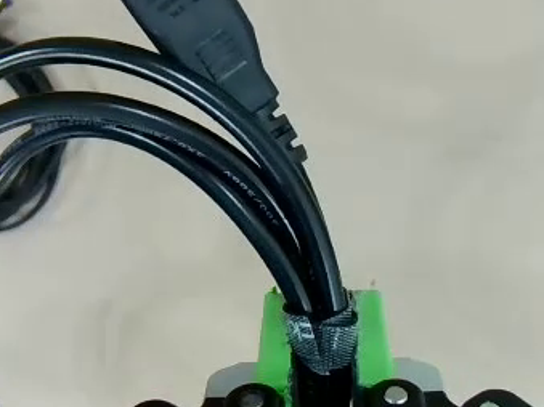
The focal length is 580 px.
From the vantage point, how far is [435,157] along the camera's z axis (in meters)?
0.33

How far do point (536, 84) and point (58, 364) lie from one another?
0.38 metres

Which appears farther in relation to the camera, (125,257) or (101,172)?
(125,257)

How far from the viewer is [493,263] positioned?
1.159 feet

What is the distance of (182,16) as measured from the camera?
12.8 cm

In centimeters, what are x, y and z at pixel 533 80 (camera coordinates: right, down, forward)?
(14.8, -7.0, 30.3)

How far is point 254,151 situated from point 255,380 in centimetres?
4.9

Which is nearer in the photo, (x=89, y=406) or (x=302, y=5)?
(x=302, y=5)

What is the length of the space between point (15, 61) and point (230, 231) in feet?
0.77

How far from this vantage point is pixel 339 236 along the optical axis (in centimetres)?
35.2

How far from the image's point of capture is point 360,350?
0.406ft

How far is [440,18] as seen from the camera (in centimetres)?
29.3

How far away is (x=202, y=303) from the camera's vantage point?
0.38 m

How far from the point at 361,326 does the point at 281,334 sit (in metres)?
0.02

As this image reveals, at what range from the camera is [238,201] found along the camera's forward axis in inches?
5.15

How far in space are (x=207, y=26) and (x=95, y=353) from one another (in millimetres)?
334

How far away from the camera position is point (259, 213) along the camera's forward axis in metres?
0.13

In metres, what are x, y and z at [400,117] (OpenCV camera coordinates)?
(0.072, -0.048, 0.318)

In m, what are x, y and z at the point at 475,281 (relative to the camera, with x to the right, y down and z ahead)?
(0.131, 0.051, 0.359)

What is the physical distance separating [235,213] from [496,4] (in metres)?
0.23

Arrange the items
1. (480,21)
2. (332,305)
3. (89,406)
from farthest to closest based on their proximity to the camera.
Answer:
(89,406) → (480,21) → (332,305)

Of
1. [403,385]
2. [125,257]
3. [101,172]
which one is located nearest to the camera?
[403,385]

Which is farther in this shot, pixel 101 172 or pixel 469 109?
pixel 101 172
